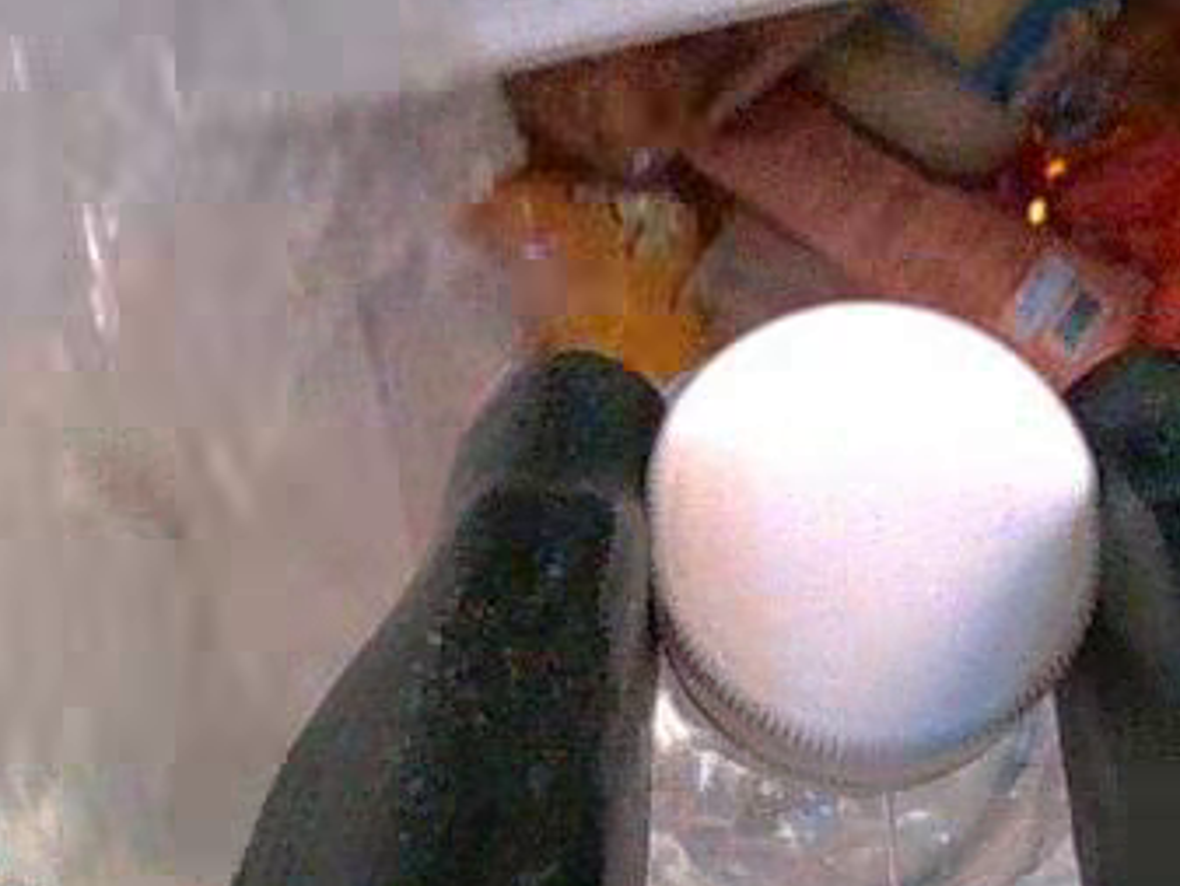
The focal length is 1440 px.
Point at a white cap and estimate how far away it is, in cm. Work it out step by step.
Position in the image: (870, 485)
Endpoints: (862, 302), (886, 785)
Span in pixels = sqrt((886 - 862)**2 + (785 - 302)**2) = 484 px
Real span ~ 3.1 cm
Depth = focal length * real span / span in pixels = 1440 * 3.1 / 484 = 9.2 cm
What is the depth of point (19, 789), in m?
0.148
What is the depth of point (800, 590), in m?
0.086
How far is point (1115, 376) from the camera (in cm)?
9.6
